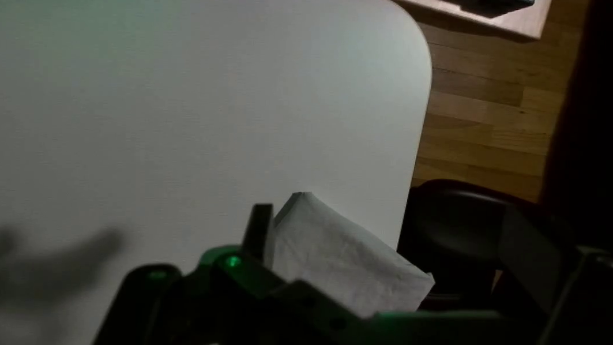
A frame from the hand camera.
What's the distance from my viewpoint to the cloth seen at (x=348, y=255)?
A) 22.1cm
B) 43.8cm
B) 43.8cm
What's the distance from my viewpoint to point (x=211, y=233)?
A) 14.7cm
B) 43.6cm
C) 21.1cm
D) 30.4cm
B) 43.6cm
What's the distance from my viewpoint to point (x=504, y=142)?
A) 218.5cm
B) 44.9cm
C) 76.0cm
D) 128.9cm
D) 128.9cm
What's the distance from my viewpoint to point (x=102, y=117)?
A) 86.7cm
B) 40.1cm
B) 40.1cm
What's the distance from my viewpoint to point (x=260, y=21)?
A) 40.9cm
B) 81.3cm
A) 40.9cm
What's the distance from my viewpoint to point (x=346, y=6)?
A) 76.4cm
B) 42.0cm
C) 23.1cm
B) 42.0cm
